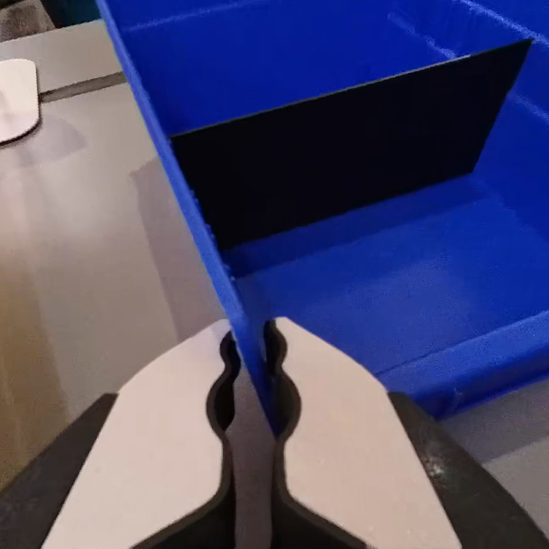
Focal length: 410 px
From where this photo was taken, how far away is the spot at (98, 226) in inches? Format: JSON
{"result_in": 11.3}
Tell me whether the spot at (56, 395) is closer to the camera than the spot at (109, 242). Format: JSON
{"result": true}
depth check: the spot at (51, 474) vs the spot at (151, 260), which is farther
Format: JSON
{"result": "spot at (151, 260)"}
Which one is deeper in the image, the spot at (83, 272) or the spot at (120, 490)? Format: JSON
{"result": "spot at (83, 272)"}
